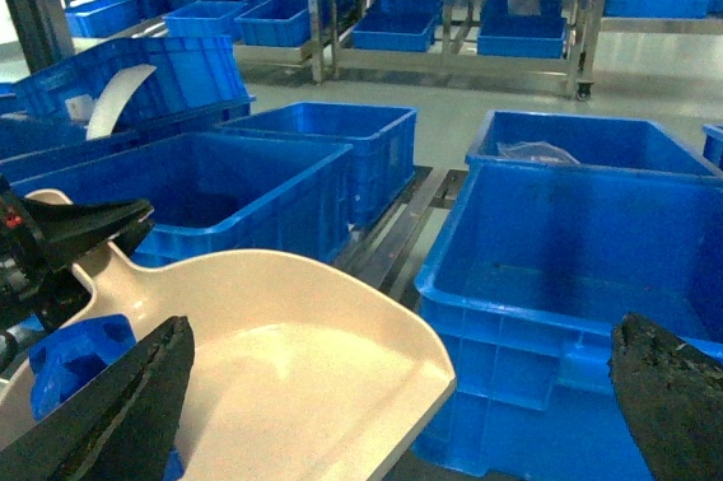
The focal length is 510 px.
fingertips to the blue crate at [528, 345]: 30 cm
